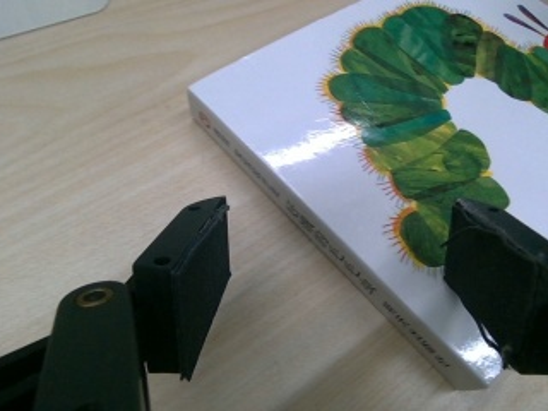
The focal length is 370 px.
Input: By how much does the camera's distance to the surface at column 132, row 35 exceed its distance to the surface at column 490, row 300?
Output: 9.2 cm.
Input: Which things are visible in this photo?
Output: The photo shows a white book with a green caterpillar on its cover, black gripper fingers, a light wooden tabletop and part of a pale object at the upper left edge.
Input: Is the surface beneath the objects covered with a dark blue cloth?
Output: No, the surface is a bare, light wood-grained tabletop.
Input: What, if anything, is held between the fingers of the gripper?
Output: Apparently nothing; a book corner lies between them.
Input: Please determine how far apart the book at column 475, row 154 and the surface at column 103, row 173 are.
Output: 13.0 cm.
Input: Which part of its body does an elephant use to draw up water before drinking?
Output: An elephant uses its trunk to draw up water, which it then squirts into its mouth.
